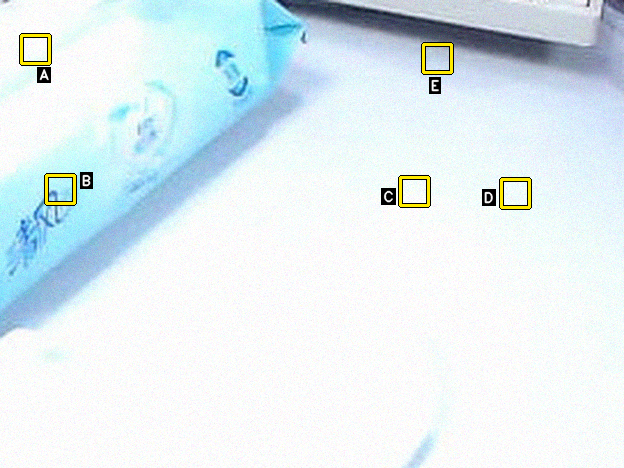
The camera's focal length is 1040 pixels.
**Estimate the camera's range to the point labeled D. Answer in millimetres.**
Estimated at 391 mm.

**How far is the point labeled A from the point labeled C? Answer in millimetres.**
About 143 mm, straight-line.

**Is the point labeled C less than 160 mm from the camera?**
no

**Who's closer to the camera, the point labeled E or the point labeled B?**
The point labeled B, I think.

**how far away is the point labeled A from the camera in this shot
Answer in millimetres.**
The point labeled A sits about 316 mm away.

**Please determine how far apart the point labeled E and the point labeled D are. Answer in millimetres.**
About 106 mm apart.

